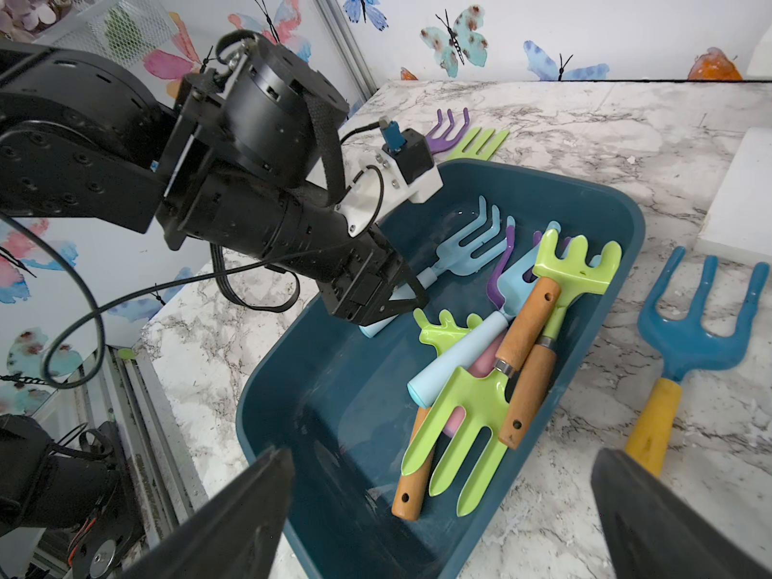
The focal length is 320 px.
> Robot, how far are your fingertips from the yellow handle near column 654, row 425?
(A) 204 mm (B) 343 mm
(A) 204 mm
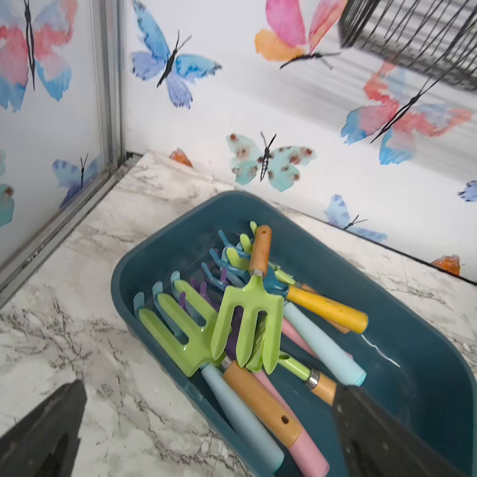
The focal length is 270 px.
> Robot, how far are your fingertips from the lime-green hand rake near column 248, row 318?
(A) 212 mm (B) 99 mm
(A) 212 mm
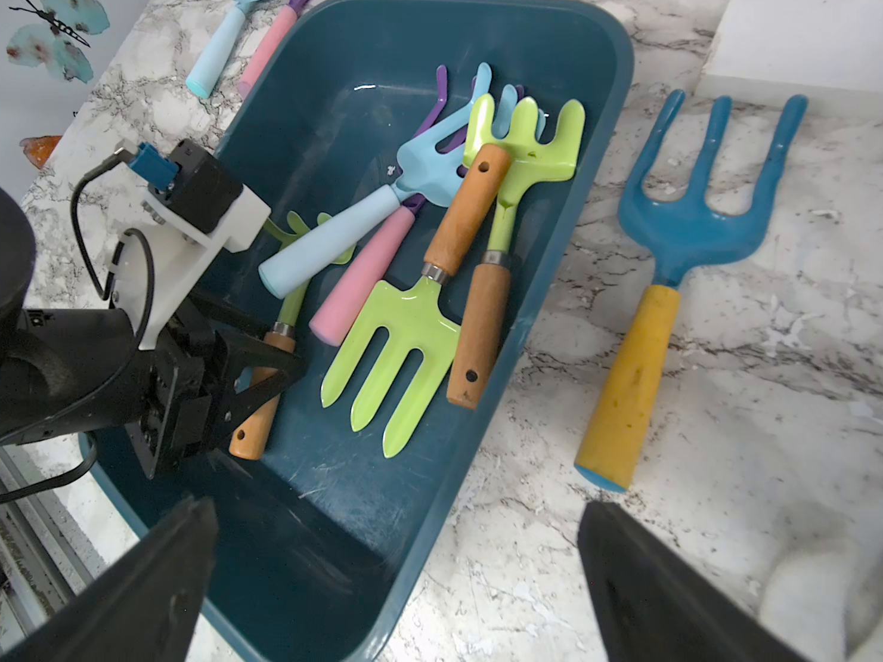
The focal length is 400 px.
> Robot, how far are your fingertips from the storage box near column 610, row 102?
(A) 128 mm (B) 50 mm (C) 80 mm (D) 206 mm
(D) 206 mm
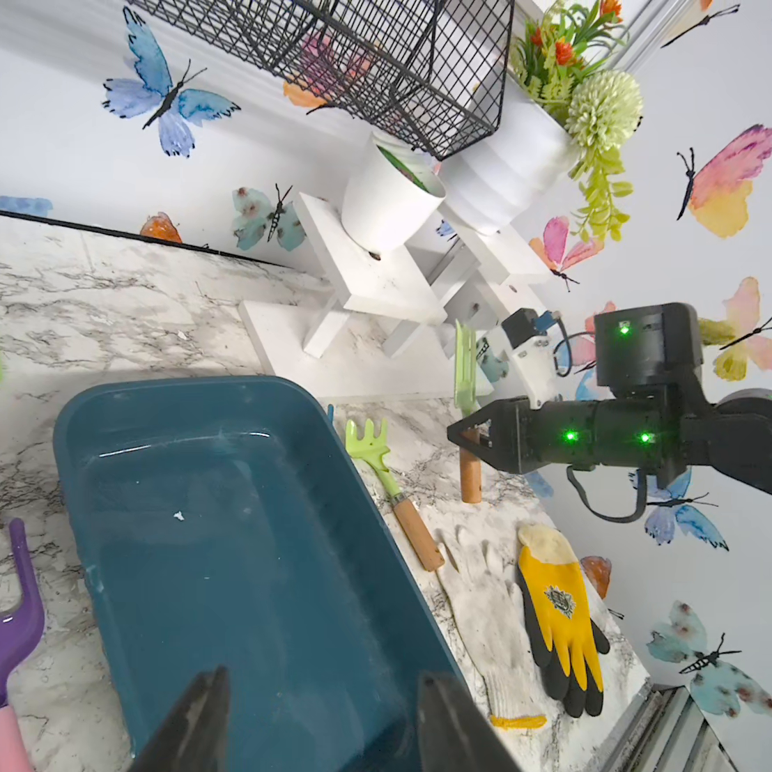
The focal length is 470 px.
> Robot, how far are your fingertips from the storage box near column 260, row 550?
(A) 209 mm (B) 343 mm (C) 561 mm (D) 128 mm
(B) 343 mm
